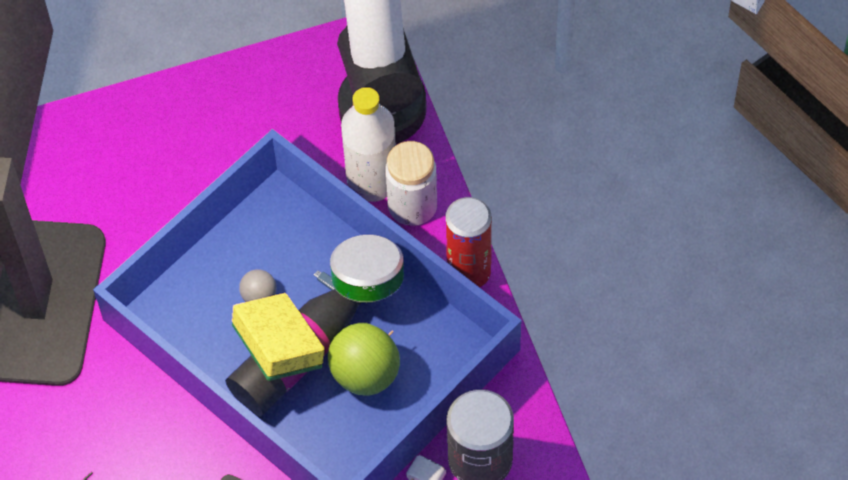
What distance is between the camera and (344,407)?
8.283 feet

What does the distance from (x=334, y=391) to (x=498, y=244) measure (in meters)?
1.210

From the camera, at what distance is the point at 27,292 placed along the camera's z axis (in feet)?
8.297

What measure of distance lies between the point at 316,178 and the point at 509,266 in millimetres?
1109

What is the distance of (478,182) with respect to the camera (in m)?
3.776

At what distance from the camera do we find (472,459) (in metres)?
2.403

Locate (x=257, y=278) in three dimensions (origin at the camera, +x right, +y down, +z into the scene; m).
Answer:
(-0.197, 0.046, 2.564)

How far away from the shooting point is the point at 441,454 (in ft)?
8.185

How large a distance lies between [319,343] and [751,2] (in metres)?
0.683

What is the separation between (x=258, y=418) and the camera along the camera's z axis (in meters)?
2.440

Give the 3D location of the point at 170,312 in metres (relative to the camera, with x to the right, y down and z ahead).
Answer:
(-0.303, 0.087, 2.594)

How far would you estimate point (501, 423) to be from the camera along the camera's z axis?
239.2 cm

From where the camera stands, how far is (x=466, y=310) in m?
2.569

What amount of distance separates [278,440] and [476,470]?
224 millimetres

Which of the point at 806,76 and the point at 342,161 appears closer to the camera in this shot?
the point at 342,161

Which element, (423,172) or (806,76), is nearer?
(423,172)

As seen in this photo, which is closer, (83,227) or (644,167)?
(83,227)
